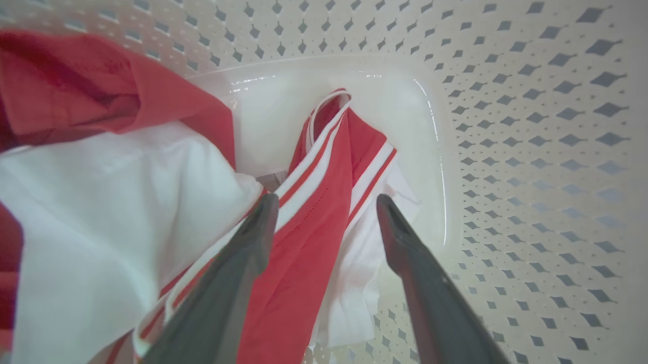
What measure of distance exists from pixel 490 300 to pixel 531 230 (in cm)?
5.1

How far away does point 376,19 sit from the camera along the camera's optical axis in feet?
0.488

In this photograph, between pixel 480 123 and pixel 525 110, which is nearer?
pixel 525 110

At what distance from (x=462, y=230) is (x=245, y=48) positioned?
0.201 meters

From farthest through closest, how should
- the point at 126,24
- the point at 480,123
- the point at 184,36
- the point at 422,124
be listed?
the point at 422,124
the point at 480,123
the point at 184,36
the point at 126,24

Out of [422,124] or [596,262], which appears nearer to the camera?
[596,262]

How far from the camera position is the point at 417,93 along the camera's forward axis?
192 mm

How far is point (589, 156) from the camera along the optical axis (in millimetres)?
111

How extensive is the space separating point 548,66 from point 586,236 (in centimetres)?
8.7

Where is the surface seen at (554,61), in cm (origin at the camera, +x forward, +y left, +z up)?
(11.2, -11.0, 6.4)

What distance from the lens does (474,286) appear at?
16.5 cm

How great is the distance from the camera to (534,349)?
122mm

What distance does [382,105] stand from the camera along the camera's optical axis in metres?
0.198

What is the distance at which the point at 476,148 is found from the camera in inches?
6.56

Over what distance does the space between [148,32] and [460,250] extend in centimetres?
24.0

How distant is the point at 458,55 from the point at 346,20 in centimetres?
7.4

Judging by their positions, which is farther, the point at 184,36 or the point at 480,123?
the point at 480,123

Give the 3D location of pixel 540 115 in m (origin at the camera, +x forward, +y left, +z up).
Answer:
(0.127, -0.115, 0.041)

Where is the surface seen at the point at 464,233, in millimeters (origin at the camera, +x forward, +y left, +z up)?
(185, -106, -31)

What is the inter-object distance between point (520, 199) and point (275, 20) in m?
0.179

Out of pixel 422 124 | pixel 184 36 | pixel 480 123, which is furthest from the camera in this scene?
pixel 422 124

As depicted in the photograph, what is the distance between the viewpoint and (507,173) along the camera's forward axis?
0.497 feet

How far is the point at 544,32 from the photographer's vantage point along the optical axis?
0.359 feet
